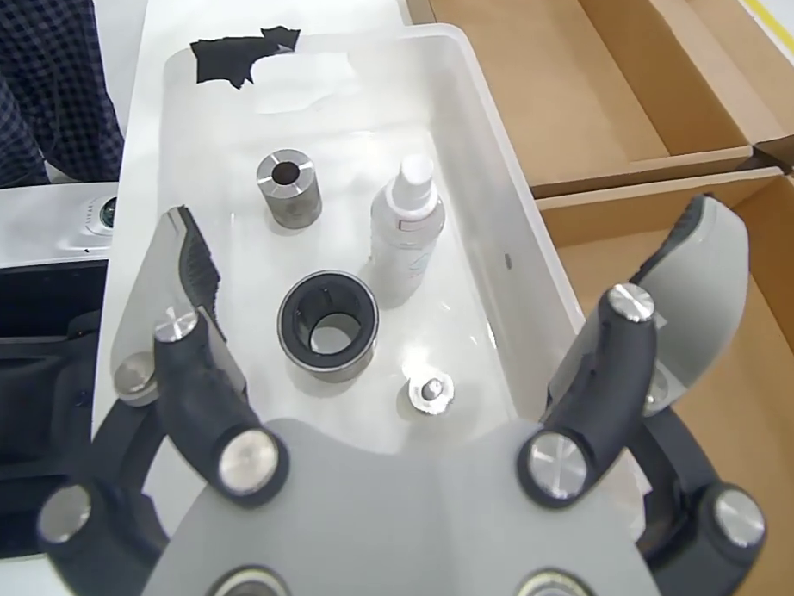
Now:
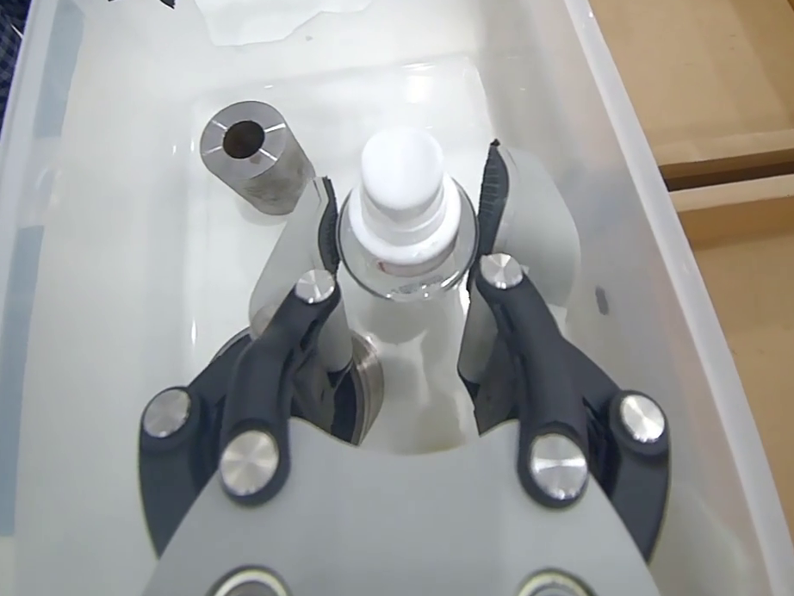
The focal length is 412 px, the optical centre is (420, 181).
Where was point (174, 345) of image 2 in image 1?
[224, 317]
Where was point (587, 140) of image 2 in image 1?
[493, 169]
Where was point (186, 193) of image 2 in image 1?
[227, 214]
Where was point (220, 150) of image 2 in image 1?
[270, 179]
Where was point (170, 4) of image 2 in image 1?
[238, 87]
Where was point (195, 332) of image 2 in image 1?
[238, 309]
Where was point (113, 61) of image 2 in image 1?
[193, 122]
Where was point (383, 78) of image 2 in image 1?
[365, 137]
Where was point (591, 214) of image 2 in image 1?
[497, 210]
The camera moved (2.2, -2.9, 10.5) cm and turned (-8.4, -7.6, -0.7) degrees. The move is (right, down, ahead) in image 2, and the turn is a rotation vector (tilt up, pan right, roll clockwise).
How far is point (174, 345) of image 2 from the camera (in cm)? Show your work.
In image 1: (224, 317)
Lens distortion: small
Without the rotation = (224, 317) rotated by (8.4, 7.6, 0.7) degrees = (292, 246)
Parallax in x = 292 - 174 = 118 px
Pixels from centre = 292 - 420 = -128 px
Depth = (focal length * move right - pixels from centre * move ahead) / parallax = (412 * 2.2 - (-128) * 10.5) / 118 = (906.4 - (-1344)) / 118 = 2250.4 / 118 = 19.1 cm
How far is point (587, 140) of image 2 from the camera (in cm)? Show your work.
In image 1: (493, 169)
Lens distortion: small
Without the rotation = (493, 169) rotated by (8.4, 7.6, 0.7) degrees = (553, 108)
Parallax in x = 553 - 587 = -34 px
Pixels from centre = 553 - 420 = 133 px
Depth = (focal length * move right - pixels from centre * move ahead) / parallax = (412 * 2.2 - 133 * 10.5) / (-34) = (906.4 - 1396.5) / (-34) = -490.1 / (-34) = 14.4 cm
